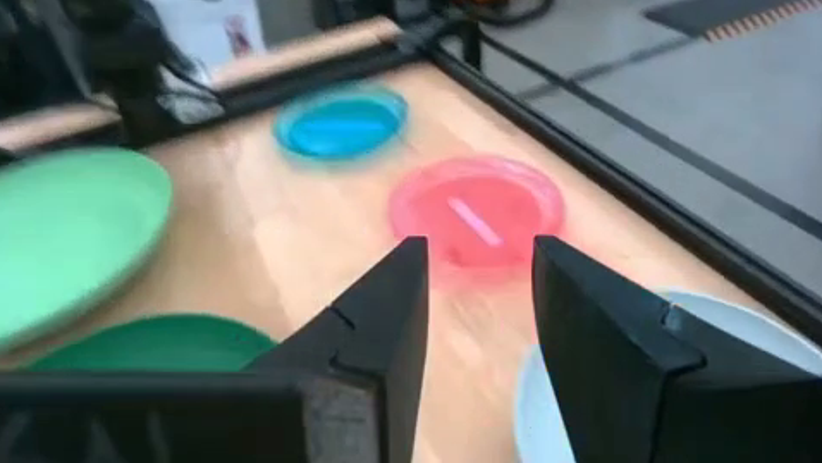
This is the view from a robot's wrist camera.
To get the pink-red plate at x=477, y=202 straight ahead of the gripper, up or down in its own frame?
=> down
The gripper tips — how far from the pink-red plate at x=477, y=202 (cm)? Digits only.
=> 40.4
